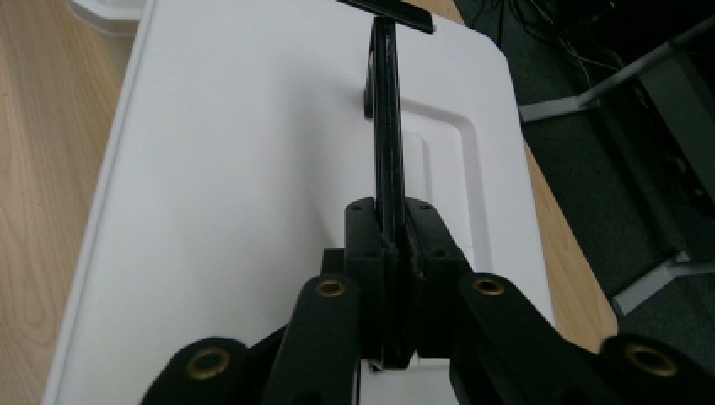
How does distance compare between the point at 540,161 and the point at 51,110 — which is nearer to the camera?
the point at 51,110

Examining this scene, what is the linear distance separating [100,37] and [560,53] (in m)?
1.782

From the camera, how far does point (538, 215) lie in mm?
424

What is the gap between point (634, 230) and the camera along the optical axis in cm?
144.3

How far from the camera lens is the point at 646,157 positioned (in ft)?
5.308

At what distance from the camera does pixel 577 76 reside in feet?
5.245

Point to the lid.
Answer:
(253,169)

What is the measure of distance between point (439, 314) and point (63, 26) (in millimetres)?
378

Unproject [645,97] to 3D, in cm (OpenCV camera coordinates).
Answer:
(128.7, -46.9, 162.4)

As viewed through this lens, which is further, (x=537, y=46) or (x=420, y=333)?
(x=537, y=46)

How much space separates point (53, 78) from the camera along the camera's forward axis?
0.283m

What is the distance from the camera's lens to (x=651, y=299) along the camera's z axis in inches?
53.78

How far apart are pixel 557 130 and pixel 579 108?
15.5cm

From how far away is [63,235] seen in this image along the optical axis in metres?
0.254

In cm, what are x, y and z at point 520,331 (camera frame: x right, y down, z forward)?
(2.6, 2.1, 5.9)

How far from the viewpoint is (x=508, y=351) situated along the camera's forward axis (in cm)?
5.5

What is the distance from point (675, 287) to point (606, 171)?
0.524m
